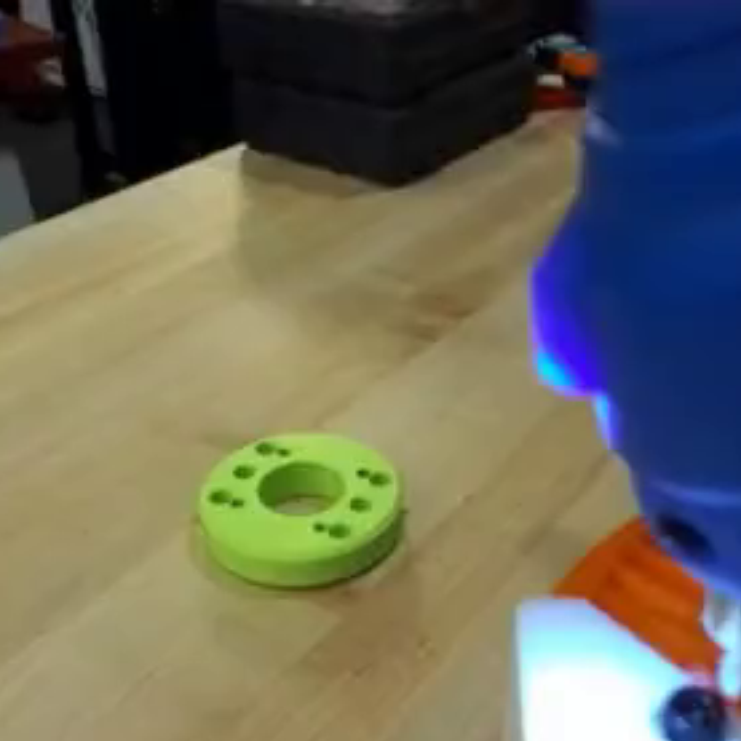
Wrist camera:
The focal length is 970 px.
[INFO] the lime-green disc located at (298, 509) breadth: 3 inches
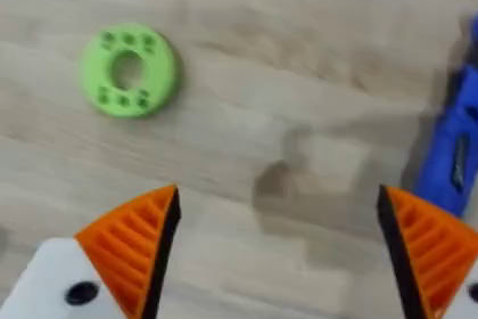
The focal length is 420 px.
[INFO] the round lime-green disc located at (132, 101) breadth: 4 inches
